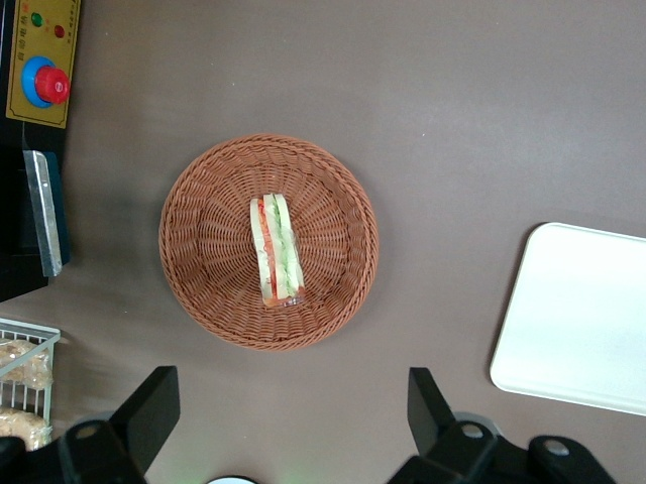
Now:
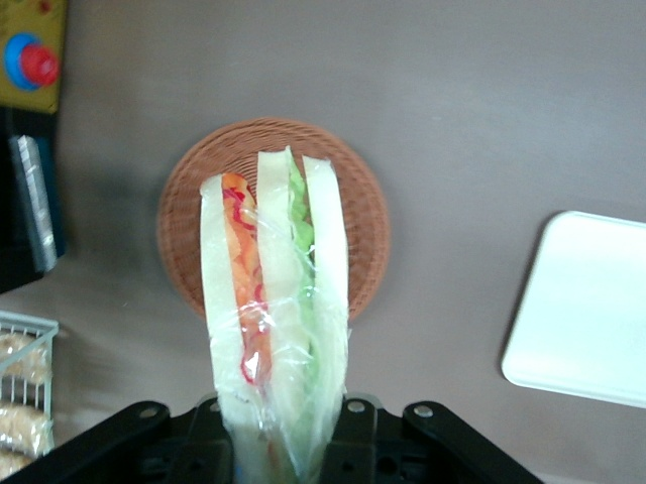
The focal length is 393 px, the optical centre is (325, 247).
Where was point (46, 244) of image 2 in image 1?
[53, 252]
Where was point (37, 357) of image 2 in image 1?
[39, 363]
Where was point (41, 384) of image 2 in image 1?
[42, 390]
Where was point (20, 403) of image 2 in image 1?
[20, 409]
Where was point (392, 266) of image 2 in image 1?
[382, 275]
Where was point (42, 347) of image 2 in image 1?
[44, 353]
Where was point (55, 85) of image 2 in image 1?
[65, 102]
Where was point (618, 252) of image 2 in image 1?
[597, 262]
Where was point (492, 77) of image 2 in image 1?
[474, 96]
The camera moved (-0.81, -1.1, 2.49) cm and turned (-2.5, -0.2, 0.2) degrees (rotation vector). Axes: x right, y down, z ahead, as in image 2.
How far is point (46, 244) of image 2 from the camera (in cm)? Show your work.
In image 1: (53, 252)
Lens distortion: small
With the camera's turn undone = (53, 252) rotated by (2.5, 0.2, -0.2) degrees = (55, 236)
Parallax in x = 55 - 46 = 9 px, too small to triangulate
Depth ≈ 46.1 cm
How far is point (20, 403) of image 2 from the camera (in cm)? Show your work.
In image 1: (20, 409)
Lens distortion: small
With the camera's turn undone = (20, 409) rotated by (2.5, 0.2, -0.2) degrees = (28, 390)
Parallax in y = 390 - 403 = -13 px
Pixels from centre = 390 - 247 = 143 px
Depth = (focal length · move down - pixels from centre · move ahead) / parallax = (393 · (-1.1) - 143 · 2.49) / (-13) = (-432.3 - 356.07) / (-13) = -788.37 / (-13) = 60.6 cm
